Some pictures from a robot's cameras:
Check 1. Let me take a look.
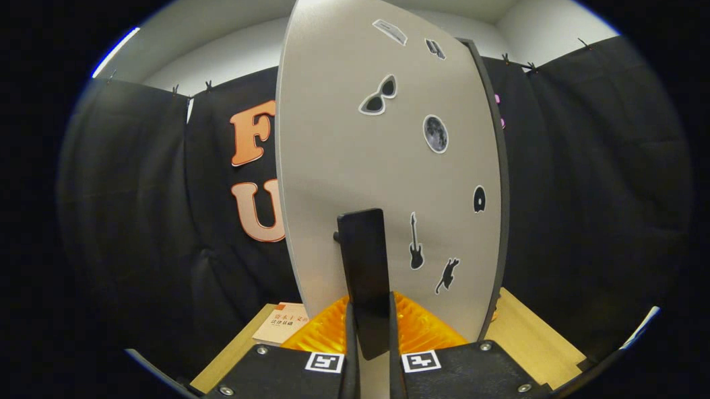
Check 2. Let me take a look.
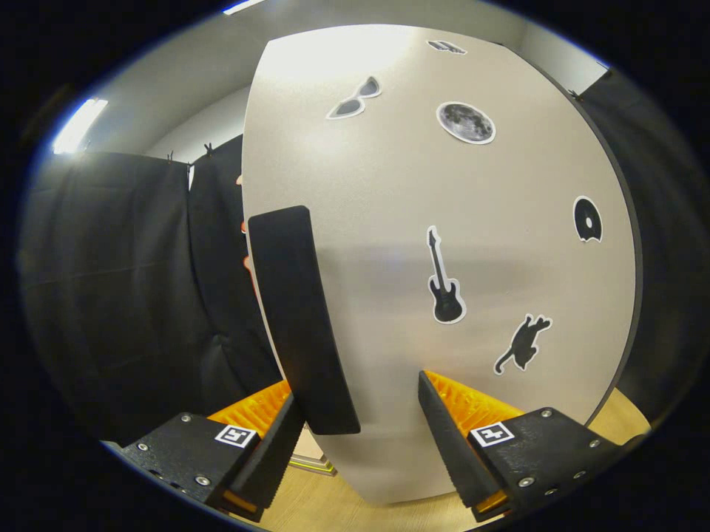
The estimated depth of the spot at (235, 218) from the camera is 0.86 m.
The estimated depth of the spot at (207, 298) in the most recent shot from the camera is 0.89 m.
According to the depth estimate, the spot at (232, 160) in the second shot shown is 0.88 m from the camera.
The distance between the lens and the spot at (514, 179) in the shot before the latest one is 0.83 m.
